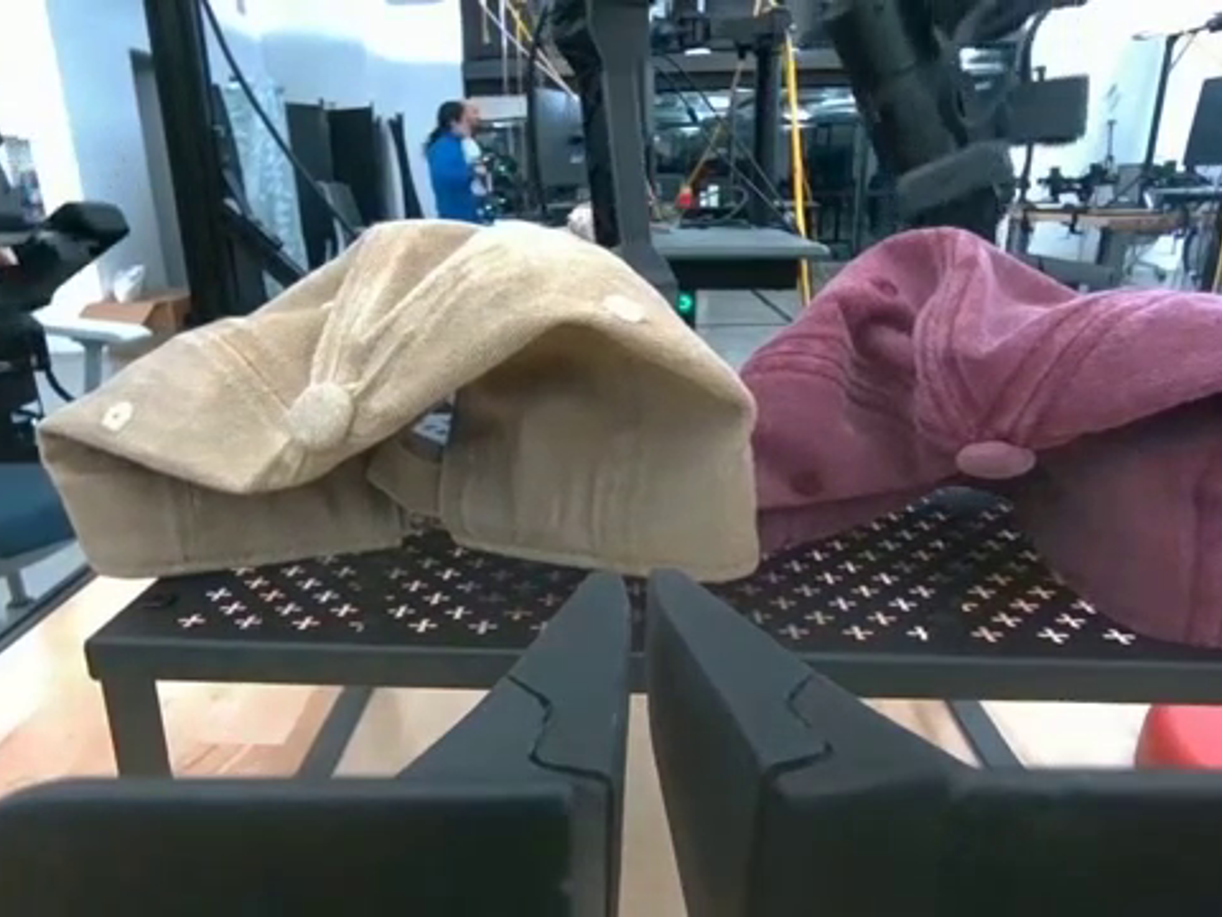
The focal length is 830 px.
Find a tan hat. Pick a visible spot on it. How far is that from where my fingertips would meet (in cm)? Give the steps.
Where the fingertips would meet: pixel (642, 604), depth ≈ 10.9 cm
Tan hat: pixel (243, 457), depth ≈ 21.2 cm
Ahead = object depth - fingertip depth = 21.2 - 10.9 = 10.3 cm
Right of the fingertips ≈ -9.3 cm
Down from the fingertips ≈ -2.0 cm
Straight-line distance = √(ahead² + right² + down²) = √(10.3² + (-9.3)² + (-2.0)²) = 14.0 cm
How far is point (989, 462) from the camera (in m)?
0.202
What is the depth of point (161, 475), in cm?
23.8
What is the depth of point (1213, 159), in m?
3.375
